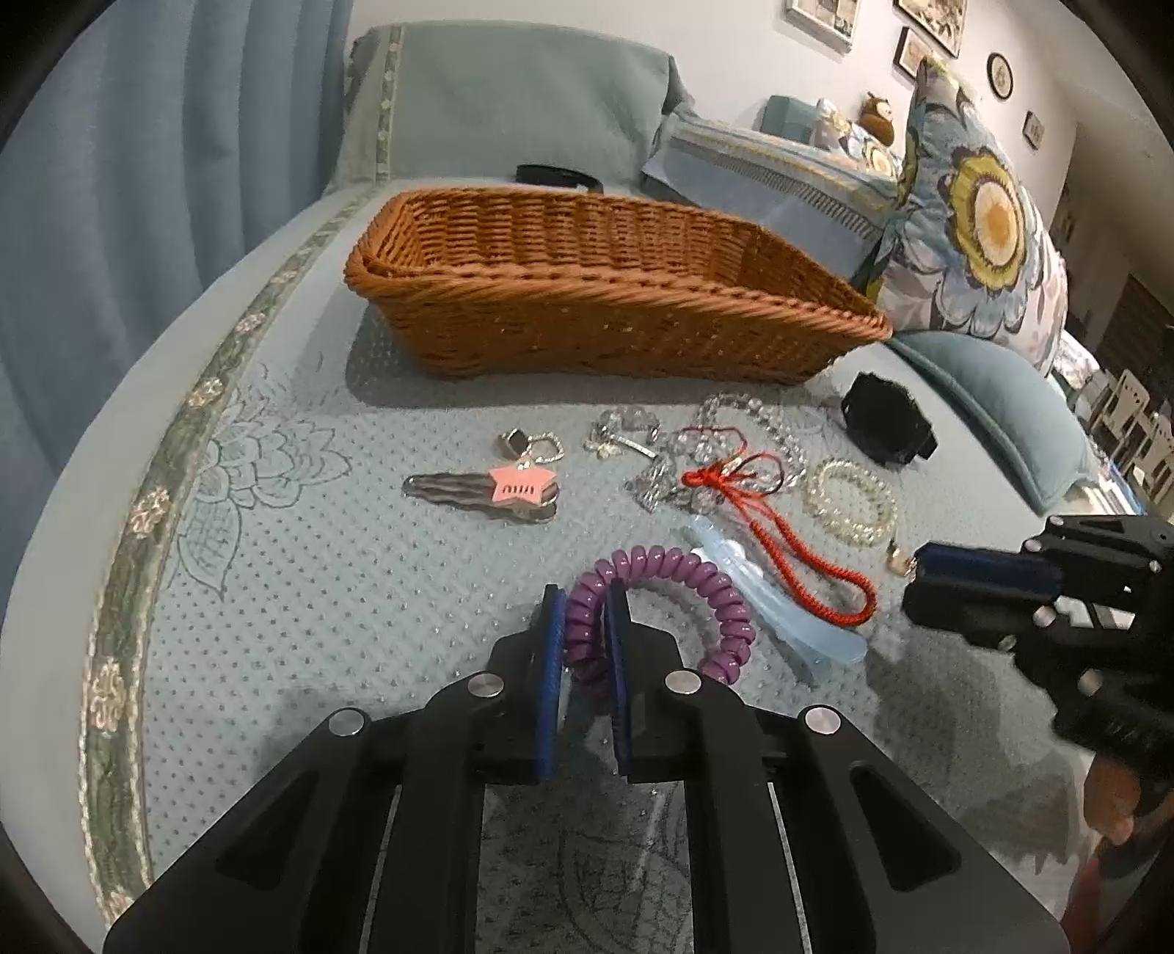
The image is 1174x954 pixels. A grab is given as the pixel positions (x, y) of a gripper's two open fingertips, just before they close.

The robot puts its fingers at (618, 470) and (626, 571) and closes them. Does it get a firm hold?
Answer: No

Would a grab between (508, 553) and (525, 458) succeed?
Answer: Yes

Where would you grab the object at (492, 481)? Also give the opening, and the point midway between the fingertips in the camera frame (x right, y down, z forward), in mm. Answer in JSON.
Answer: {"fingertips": [[502, 547], [519, 457]], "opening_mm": 43, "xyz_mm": [-26, 5, 158]}

